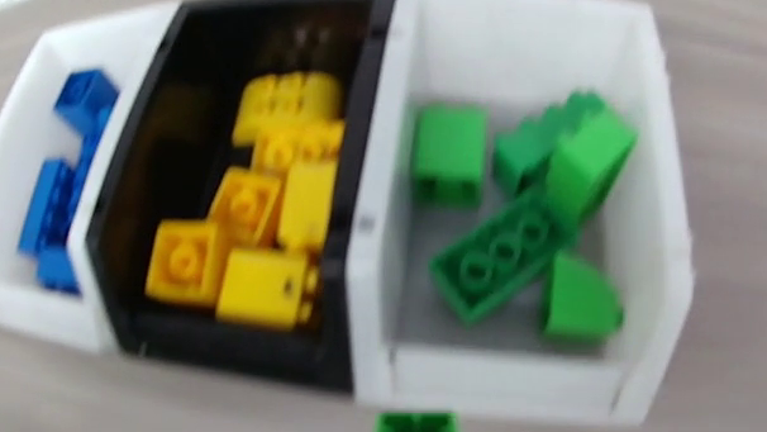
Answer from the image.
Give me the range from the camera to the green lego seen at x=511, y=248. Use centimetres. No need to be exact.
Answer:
It's roughly 24 cm from the lens.
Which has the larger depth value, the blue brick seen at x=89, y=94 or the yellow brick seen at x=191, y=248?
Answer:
The blue brick, by depth.
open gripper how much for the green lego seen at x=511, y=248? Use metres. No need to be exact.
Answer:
I'd say 0.03 m.
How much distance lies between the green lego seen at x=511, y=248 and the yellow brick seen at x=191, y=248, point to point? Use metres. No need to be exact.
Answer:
Just about 0.15 m.
